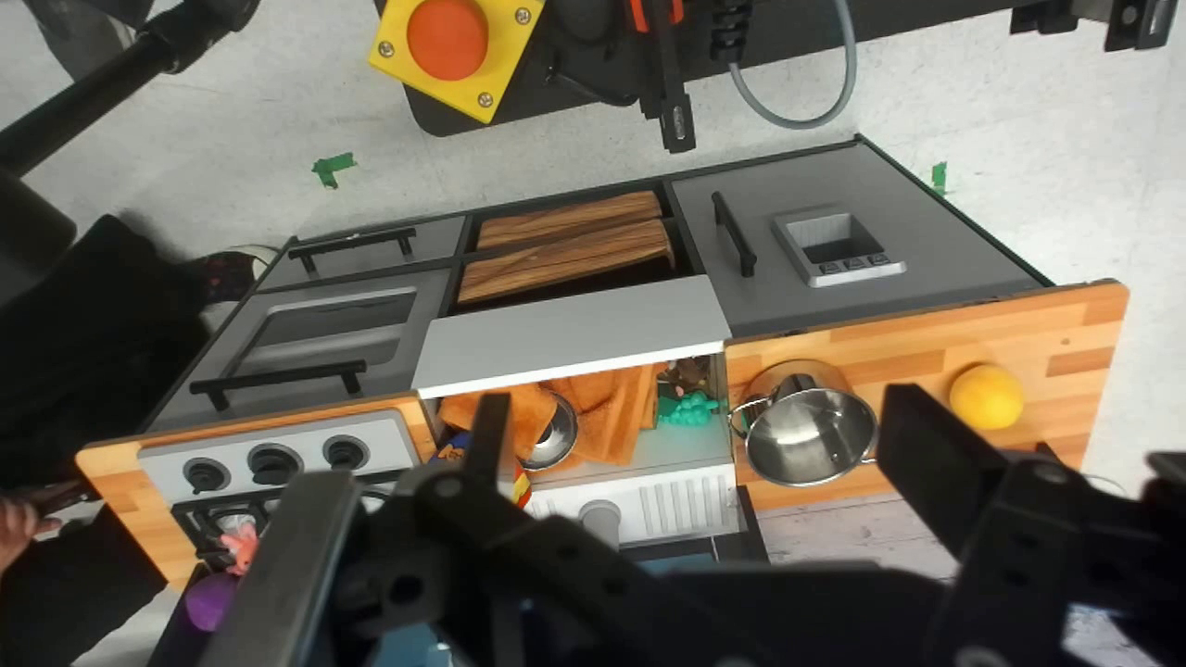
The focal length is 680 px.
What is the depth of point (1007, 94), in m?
1.17
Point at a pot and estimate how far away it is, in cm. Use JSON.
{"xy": [811, 439], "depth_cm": 75.7}
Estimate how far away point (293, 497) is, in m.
0.11
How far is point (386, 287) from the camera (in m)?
1.03
